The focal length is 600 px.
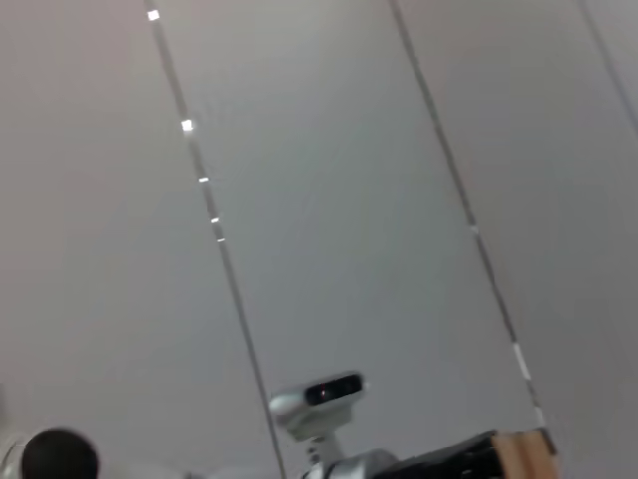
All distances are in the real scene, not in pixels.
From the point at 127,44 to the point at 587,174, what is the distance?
71.4 centimetres

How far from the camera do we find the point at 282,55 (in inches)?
39.64

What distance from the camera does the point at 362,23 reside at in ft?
3.427

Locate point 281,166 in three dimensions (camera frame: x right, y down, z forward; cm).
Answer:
(-7.1, -12.0, 96.6)

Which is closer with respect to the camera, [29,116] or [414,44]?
[29,116]

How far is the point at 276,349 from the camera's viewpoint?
0.902 meters

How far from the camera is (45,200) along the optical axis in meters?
0.887

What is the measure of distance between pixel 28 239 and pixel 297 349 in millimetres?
418

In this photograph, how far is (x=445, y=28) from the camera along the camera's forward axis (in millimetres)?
1012

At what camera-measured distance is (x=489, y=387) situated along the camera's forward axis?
94.3 centimetres

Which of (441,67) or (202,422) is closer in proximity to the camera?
(202,422)

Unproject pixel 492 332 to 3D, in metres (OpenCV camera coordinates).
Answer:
(0.266, 0.146, 0.964)

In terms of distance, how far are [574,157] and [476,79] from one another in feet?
0.817

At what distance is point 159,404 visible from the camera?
857mm

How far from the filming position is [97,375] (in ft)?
2.787

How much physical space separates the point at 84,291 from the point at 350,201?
0.422 meters
